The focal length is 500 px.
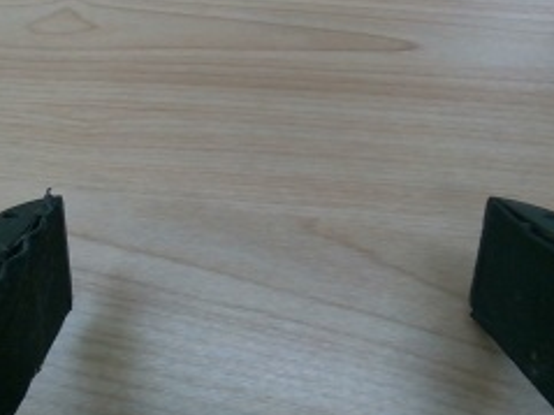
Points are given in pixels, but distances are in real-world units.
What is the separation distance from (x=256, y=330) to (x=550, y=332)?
0.053 metres

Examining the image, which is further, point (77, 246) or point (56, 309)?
point (77, 246)

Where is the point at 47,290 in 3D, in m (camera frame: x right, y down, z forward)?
(-0.039, 0.014, 0.082)

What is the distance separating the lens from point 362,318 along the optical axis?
0.108 m

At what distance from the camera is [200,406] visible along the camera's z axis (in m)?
0.099

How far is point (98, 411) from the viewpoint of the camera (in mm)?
97

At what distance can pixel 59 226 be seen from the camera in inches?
3.38

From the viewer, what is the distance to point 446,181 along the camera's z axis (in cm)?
12.3

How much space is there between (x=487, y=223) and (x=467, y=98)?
2.19 inches

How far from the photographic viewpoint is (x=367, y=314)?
0.355 ft

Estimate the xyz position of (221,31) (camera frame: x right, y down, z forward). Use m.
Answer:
(-0.016, -0.051, 0.142)

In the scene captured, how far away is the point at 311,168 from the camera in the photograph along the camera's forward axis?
0.404ft

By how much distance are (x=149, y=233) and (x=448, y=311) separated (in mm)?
67

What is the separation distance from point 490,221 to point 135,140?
0.083 metres

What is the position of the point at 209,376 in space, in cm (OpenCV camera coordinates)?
(-1.4, 3.4, 10.1)

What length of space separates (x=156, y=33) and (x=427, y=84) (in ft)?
0.251

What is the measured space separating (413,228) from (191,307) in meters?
0.053

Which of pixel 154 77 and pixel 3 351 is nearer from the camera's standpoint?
pixel 3 351

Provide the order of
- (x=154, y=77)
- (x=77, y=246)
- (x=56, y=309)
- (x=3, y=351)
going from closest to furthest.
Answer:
1. (x=3, y=351)
2. (x=56, y=309)
3. (x=77, y=246)
4. (x=154, y=77)

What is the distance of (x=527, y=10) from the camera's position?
148mm

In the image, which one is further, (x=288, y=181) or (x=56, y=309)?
(x=288, y=181)

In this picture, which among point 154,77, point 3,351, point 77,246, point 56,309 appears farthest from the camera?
point 154,77

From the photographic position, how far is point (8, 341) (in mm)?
69
